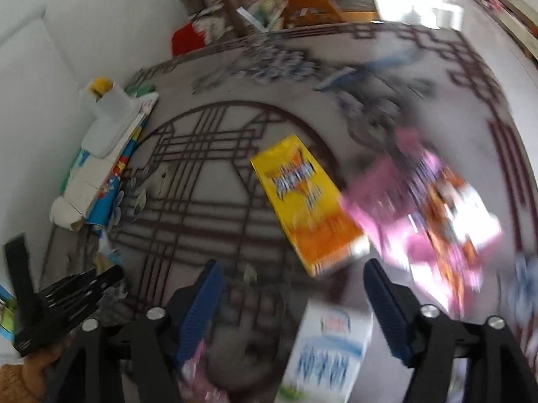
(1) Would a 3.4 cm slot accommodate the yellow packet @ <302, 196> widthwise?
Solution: No
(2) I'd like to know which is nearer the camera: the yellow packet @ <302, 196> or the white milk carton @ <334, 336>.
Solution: The white milk carton
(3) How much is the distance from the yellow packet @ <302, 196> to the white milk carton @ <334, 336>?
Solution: 0.121 m
